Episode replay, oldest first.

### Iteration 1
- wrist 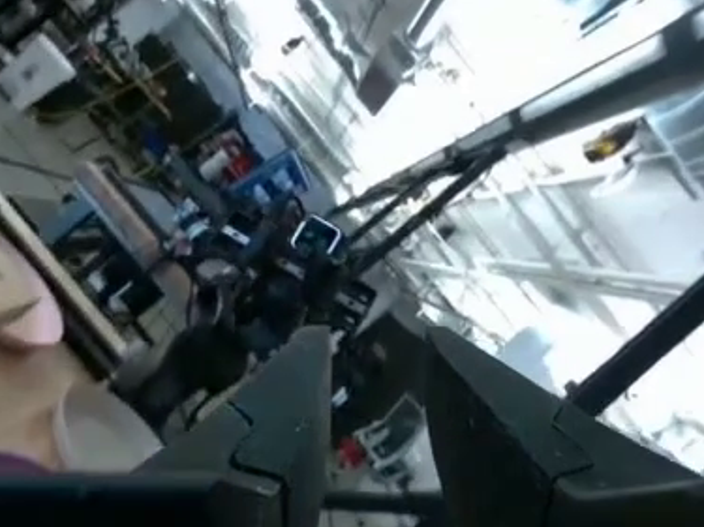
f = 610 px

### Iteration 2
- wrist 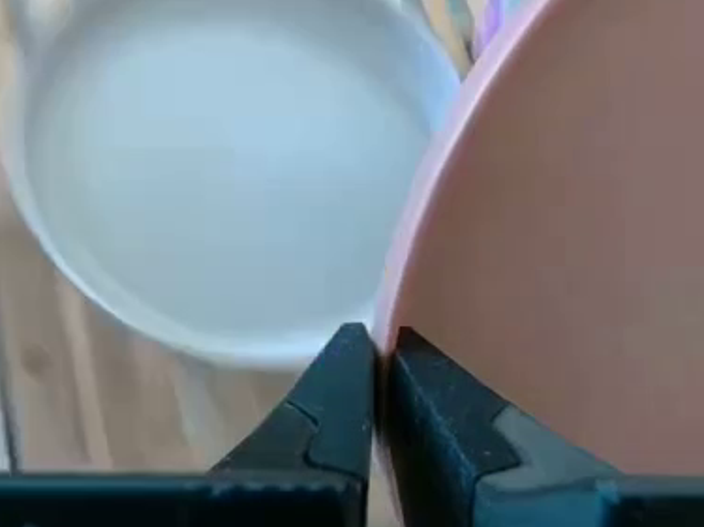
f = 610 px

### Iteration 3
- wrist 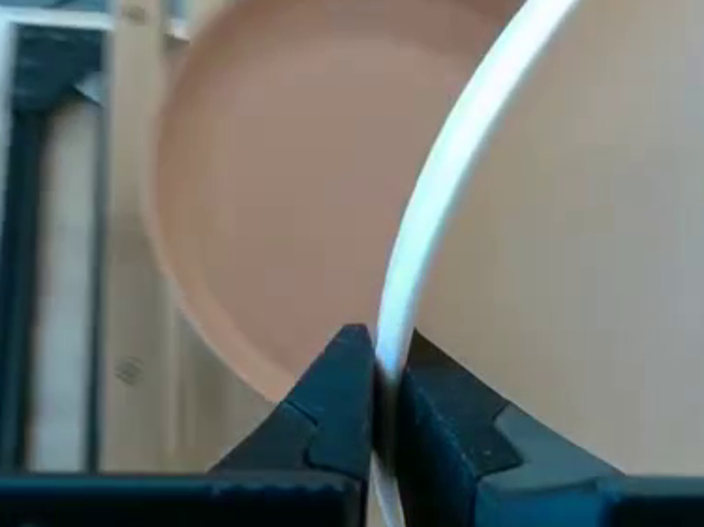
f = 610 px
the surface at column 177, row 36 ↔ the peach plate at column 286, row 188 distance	9 centimetres
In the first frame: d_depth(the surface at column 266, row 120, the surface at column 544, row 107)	233 centimetres
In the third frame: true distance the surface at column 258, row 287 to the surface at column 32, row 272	23 centimetres
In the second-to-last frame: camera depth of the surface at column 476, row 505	6 centimetres
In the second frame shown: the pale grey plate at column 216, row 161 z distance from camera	23 centimetres
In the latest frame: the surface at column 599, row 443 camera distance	14 centimetres
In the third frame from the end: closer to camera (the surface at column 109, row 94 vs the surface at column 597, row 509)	The surface at column 597, row 509
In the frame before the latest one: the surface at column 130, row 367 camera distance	22 centimetres
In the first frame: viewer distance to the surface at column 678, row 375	412 centimetres
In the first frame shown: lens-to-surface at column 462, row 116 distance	460 centimetres
